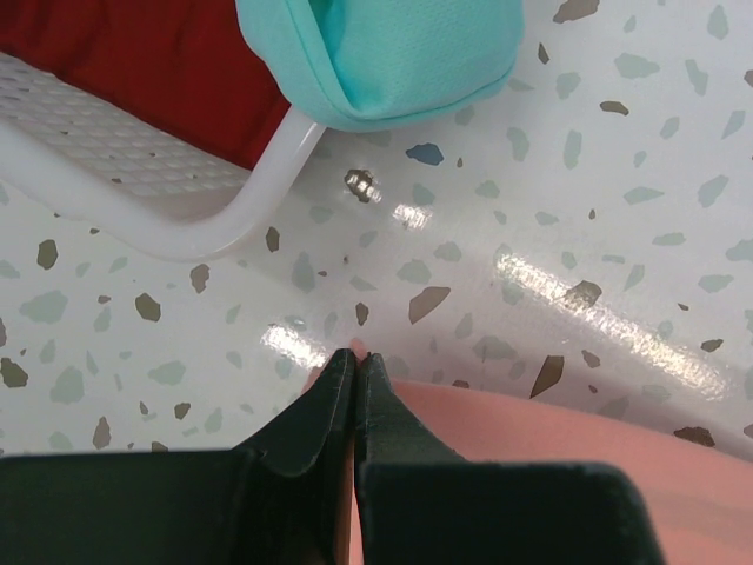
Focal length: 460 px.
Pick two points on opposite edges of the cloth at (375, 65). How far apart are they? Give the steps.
Real size ≈ 7.8 cm
Edge pixels: (268, 65), (512, 65)
Size in pixels = 512 − 268 = 244 px
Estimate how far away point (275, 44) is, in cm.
13.9
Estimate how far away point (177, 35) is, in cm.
21.4
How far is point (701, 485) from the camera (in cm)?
21.4
